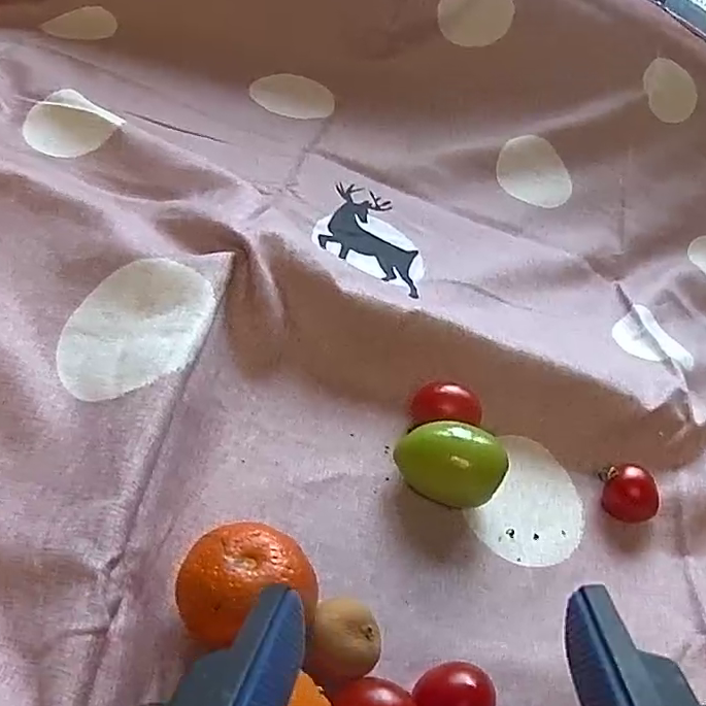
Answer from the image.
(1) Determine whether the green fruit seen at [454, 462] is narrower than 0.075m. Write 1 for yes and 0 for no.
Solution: 1
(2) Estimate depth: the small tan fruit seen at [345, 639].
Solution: ~0.185m
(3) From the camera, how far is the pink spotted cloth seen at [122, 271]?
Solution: ~0.229m
